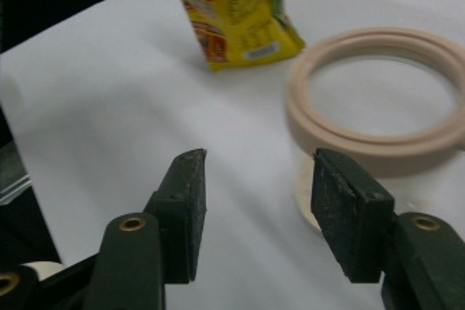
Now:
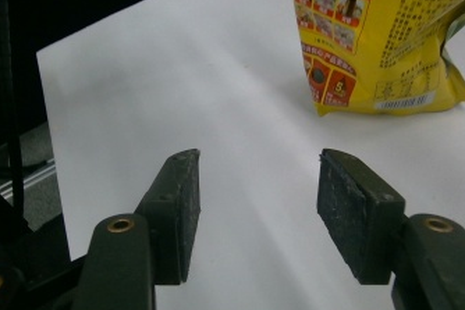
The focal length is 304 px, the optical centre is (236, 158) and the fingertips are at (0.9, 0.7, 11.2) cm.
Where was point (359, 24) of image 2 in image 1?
out of view
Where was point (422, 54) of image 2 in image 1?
[258, 15]
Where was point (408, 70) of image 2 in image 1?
[252, 26]
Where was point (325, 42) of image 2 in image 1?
[201, 17]
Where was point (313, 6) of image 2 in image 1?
out of view
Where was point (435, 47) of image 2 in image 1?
[265, 10]
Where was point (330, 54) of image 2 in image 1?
[207, 25]
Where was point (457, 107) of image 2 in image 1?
[300, 53]
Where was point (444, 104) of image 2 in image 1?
[290, 51]
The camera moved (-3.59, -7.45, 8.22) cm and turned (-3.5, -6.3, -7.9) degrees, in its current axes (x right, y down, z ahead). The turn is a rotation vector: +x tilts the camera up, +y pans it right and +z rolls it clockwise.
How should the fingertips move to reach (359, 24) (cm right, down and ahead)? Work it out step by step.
Same point in image 1: out of view, so can't triangulate
Depth ~ 15.1 cm
Right of the camera = (x - centre x) * depth / focal length = (359 - 236) * 15.1 / 304 = 6.1 cm
Down from the camera = (y - centre y) * depth / focal length = (24 - 158) * 15.1 / 304 = -6.7 cm
Offset = (right, down, depth) - fingertips = (6.1, -6.7, 15.1) - (0.9, 0.7, 11.2) = (5.2, -7.4, 3.9) cm
Between the fingers? no
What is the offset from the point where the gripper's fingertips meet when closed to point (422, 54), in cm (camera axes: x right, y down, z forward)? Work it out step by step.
Same point in image 1: (258, 15)
Lens distortion: small
With the camera's turn undone = (258, 15) rotated by (3.5, 6.3, 7.9) degrees = (315, -4)
Disparity in x = 315 - 422 = -107 px
Pixels from centre = 315 - 236 = 79 px
Depth = (focal length * move right - pixels from centre * move ahead) / disparity = (304 * (-3.59) - 79 * 8.22) / (-107) = (-1091.36 - 649.38) / (-107) = -1740.74 / (-107) = 16.3 cm
Right of the camera = (x - centre x) * depth / focal length = (422 - 236) * 16.3 / 304 = 10.0 cm
Down from the camera = (y - centre y) * depth / focal length = (54 - 158) * 16.3 / 304 = -5.6 cm
Offset = (right, down, depth) - fingertips = (10.0, -5.6, 16.3) - (0.9, 0.7, 11.2) = (9.1, -6.3, 5.1) cm
Between the fingers? no
